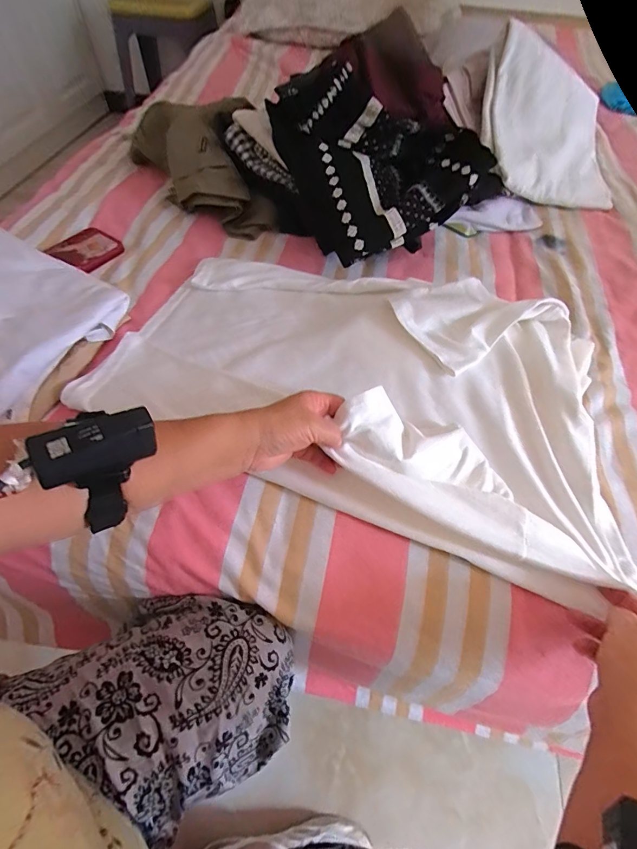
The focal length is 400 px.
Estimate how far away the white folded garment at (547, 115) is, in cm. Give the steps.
Endpoints: (517, 20), (542, 205)
True size ≈ 33.7 cm
Size in the image = √((542 − 517)² + (205 − 20)²) = 187 px
Distance from the camera = focal length × true size / size in the image = 400 × 33.7 / 187 = 72.1 cm
